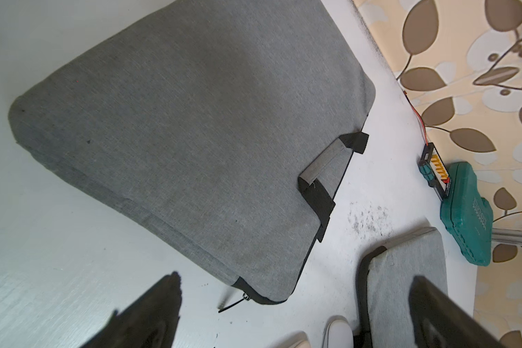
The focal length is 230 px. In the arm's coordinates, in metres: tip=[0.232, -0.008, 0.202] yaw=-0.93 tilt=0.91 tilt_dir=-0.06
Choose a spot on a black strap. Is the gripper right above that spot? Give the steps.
Black strap: at (315, 194)
Going straight down, the gripper lands at: (183, 239)
Error right in the image ≈ 0.153 m
Error up in the image ≈ 0.042 m
Image right, in the arm's axes = (cos(yaw), sin(yaw)) = (cos(-0.93), sin(-0.93)) = (0.598, -0.802)
Image up, in the arm's axes = (-sin(yaw), cos(yaw)) = (0.802, 0.598)
Move = error right × image right + error up × image up = 0.153 × (0.598, -0.802) + 0.042 × (0.802, 0.598) = (0.125, -0.098) m
Goal = tip + move = (0.232, -0.008) + (0.125, -0.098) = (0.357, -0.106) m
Length of the move = √(0.125² + (-0.098)²) = 0.159 m
Lined up (within 0.02 m)? 0.159 ≥ 0.02, so no
